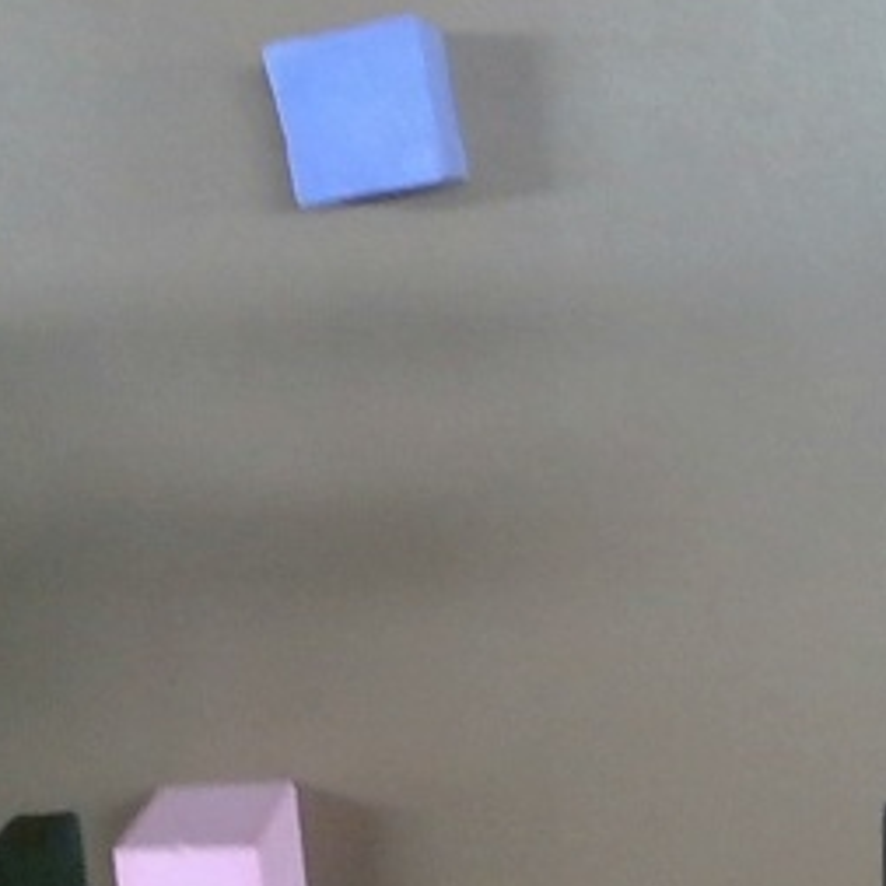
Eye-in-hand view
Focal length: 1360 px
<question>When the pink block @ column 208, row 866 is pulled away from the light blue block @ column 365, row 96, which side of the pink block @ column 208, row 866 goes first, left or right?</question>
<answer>Left</answer>
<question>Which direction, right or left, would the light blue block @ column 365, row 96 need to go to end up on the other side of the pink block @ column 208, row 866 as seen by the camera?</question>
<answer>Left</answer>
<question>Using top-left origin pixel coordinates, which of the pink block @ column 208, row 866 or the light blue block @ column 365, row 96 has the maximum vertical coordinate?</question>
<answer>The pink block</answer>
